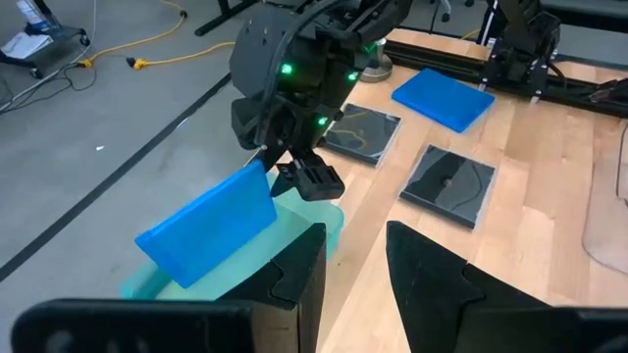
> Distance of the spot at pixel column 534, row 268 from camera < 0.8 ft? Write 1 for yes and 0 for no.
0
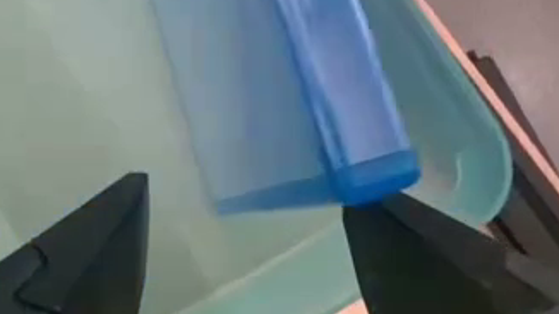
> Distance of the spot at pixel column 201, row 157 from camera < 0.3 ft? Write 1 for yes and 0 for no.
0
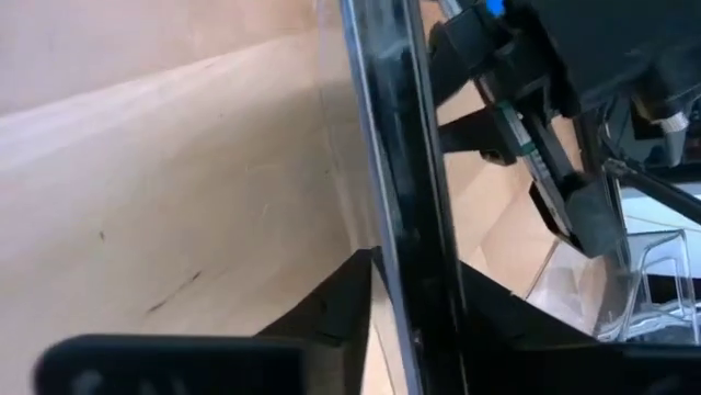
> Distance of the spot at pixel column 33, row 126 from camera < 0.7 ft? Write 1 for yes and 0 for no.
1
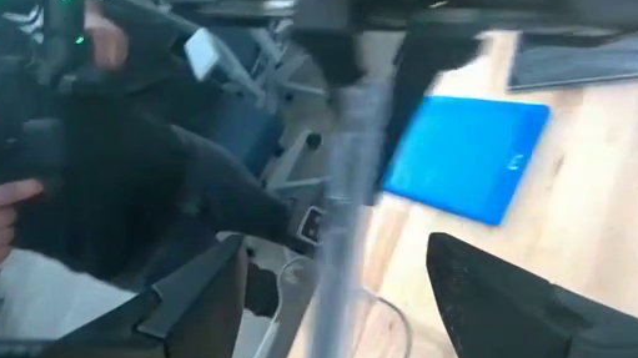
> Distance of the spot at pixel column 442, row 222 from camera < 2 ft? Write 1 for yes and 0 for no.
1
